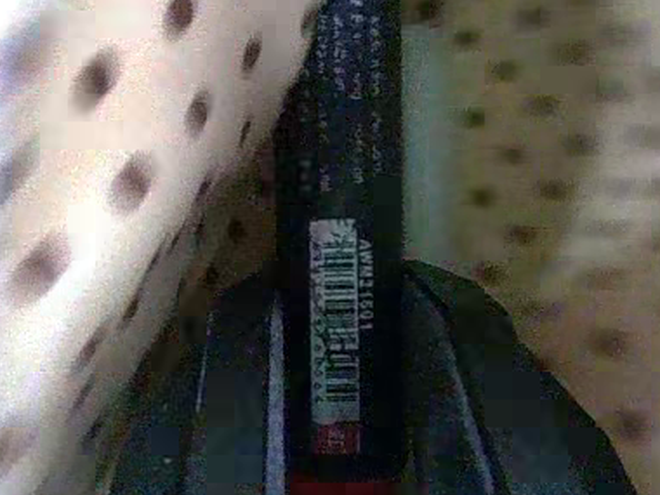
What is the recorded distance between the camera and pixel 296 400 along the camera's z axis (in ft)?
0.303

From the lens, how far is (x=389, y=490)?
3.71 inches

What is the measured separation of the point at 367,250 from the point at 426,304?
0.011m

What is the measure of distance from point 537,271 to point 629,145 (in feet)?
0.079

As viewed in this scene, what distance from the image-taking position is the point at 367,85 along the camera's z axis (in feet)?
0.285

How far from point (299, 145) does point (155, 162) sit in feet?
0.064

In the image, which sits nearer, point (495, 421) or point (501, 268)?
point (495, 421)

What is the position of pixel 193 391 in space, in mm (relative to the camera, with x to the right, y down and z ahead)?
(-14, 15, 70)

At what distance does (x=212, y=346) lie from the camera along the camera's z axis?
2.88 inches

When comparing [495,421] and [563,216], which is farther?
[563,216]

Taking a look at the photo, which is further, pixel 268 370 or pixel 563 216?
pixel 563 216

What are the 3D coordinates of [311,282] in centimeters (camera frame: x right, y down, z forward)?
(-0.2, 0.4, 9.0)

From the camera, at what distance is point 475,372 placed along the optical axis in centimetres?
7.2

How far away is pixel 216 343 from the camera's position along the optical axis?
2.90 inches

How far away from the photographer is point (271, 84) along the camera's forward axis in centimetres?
8.4

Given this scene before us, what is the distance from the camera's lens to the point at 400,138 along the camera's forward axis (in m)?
0.091

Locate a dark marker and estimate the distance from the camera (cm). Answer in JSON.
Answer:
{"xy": [344, 164], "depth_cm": 8.8}
